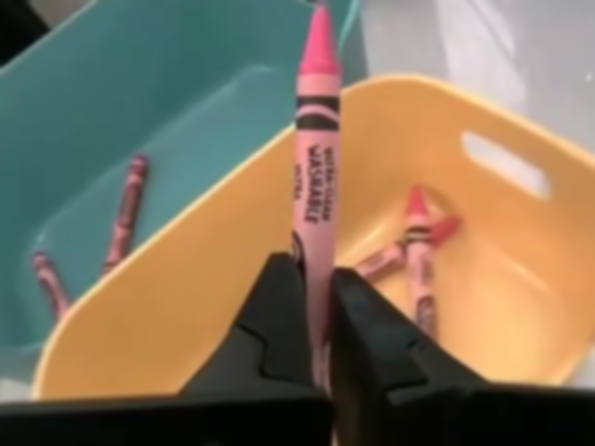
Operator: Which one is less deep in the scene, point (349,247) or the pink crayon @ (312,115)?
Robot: the pink crayon @ (312,115)
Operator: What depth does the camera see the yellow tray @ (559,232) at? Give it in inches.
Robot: 6.1 inches
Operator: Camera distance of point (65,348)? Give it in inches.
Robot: 6.4 inches
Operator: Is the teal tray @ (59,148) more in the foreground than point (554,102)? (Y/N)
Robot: N
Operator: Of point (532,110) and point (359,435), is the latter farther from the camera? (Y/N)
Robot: N
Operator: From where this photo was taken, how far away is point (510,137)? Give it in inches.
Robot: 6.0 inches
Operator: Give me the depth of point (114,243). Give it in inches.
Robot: 9.9 inches
